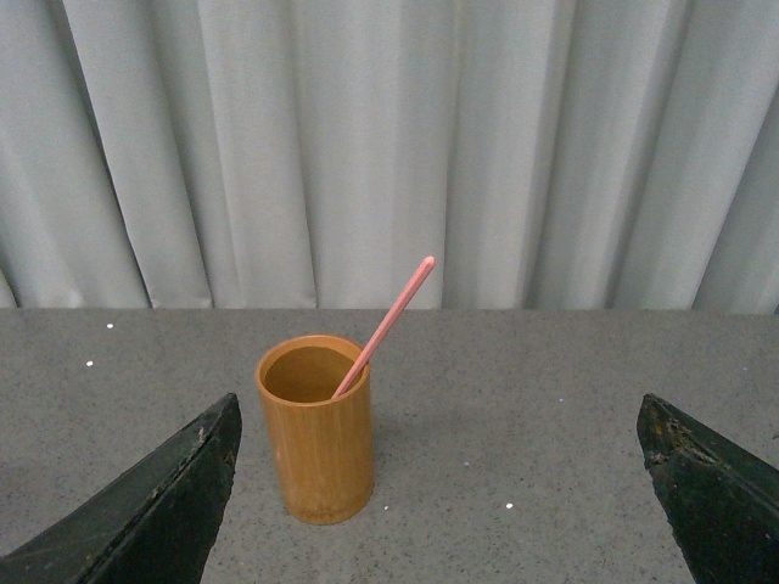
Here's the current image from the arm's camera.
Q: Would you say the cup is wider than 9 centimeters? (yes/no)
A: no
Q: what length is the cup
Round it.
A: approximately 15 centimeters
Q: Depth of the cup from the viewer? Round it.
A: approximately 33 centimeters
